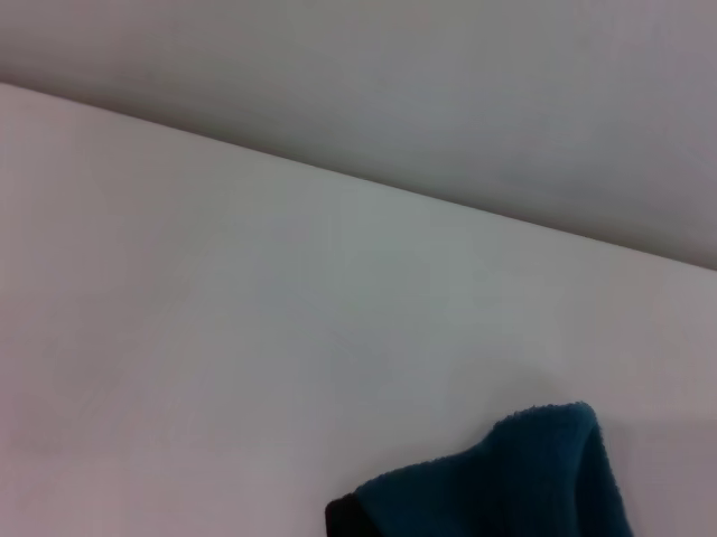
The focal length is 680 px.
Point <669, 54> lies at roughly 325 millimeters from the camera.
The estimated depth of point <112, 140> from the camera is 343 millimeters.
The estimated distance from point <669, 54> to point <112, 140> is 274 millimeters.
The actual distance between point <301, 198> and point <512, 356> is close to 133 millimeters.
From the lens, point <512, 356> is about 331 millimeters away.
